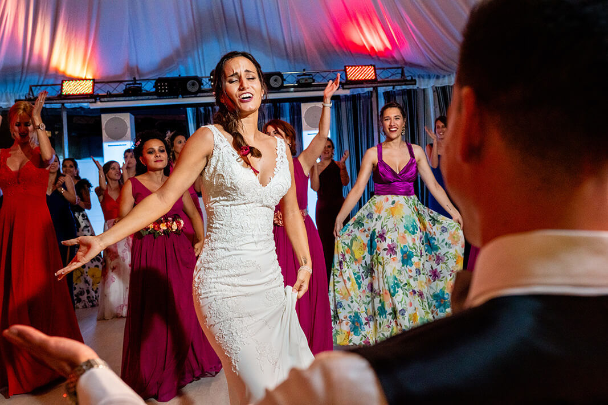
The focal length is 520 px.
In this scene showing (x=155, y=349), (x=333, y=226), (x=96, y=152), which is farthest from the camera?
(x=96, y=152)

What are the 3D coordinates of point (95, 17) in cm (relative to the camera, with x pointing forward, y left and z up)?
(876, 350, 311)

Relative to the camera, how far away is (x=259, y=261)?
2.13 metres

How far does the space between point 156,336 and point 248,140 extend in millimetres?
1895

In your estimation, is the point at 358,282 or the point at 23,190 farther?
the point at 358,282

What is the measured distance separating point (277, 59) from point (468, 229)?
10503 mm

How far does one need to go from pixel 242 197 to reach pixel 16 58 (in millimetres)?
9273

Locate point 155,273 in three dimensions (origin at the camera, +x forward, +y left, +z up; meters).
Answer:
(3.67, 1.04, -0.50)

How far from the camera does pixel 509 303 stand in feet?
1.49

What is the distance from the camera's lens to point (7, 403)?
3342mm

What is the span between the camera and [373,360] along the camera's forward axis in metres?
0.44

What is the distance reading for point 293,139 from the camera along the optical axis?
405 cm

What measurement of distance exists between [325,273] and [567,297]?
3.54 m

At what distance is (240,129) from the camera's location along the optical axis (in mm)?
2271

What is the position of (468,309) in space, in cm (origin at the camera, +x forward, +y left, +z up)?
(47, -15, -10)

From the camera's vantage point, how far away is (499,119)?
501 millimetres

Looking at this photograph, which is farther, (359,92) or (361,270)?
(359,92)

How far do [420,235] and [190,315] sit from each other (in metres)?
1.92

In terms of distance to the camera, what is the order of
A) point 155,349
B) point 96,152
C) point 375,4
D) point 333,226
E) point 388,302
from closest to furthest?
point 155,349 → point 388,302 → point 333,226 → point 375,4 → point 96,152

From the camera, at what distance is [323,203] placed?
21.2 feet

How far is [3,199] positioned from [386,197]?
2866 mm

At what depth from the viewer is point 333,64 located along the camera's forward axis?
34.9 ft

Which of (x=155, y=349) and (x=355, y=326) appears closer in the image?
(x=155, y=349)
